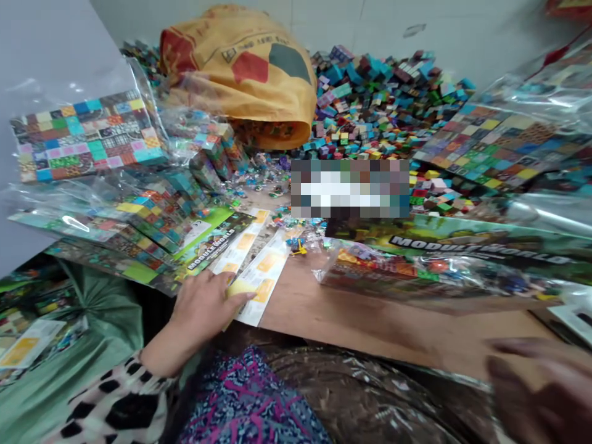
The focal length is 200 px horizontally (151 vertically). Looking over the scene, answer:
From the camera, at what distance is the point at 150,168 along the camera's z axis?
0.29 meters

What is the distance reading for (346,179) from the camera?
0.63 m

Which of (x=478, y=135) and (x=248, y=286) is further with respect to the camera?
(x=478, y=135)

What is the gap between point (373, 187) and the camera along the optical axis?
1.941ft

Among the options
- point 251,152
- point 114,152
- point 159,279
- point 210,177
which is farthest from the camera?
point 251,152

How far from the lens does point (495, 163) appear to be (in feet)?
1.43

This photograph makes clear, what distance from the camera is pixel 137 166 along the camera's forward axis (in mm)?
283

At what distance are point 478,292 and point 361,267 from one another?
0.11 meters

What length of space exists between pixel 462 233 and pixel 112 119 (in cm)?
46.8

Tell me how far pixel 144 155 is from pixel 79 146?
95 millimetres

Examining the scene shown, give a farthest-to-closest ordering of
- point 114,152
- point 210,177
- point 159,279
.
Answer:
1. point 210,177
2. point 159,279
3. point 114,152

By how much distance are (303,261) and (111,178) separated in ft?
1.14

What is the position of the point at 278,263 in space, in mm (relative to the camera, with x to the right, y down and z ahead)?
(-33, 100, 355)

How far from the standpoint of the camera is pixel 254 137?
483 mm

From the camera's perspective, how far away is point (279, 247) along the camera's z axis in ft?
1.24

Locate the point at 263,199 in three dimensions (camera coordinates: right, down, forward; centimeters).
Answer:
(-8.2, -7.4, 49.1)

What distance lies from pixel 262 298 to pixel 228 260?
116 mm

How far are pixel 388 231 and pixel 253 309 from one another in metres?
0.25

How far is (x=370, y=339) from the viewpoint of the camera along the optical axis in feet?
0.92

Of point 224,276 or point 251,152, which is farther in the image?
point 251,152

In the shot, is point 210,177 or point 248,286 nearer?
point 248,286

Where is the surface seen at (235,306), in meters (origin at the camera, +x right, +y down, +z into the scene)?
(-0.087, 0.160, 0.271)

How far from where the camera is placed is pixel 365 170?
23.58 inches
